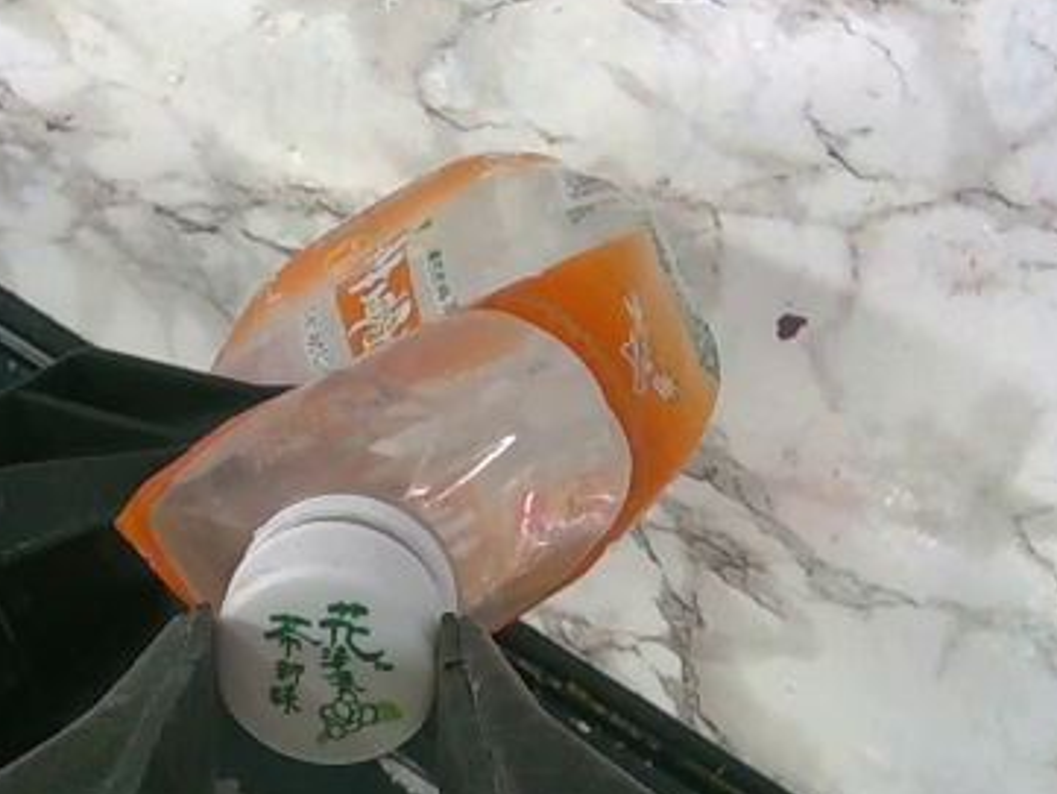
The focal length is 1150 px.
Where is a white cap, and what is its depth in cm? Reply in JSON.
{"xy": [338, 593], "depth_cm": 14.4}
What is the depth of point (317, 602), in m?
0.145
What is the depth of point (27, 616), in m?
0.259
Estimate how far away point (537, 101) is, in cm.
37.6
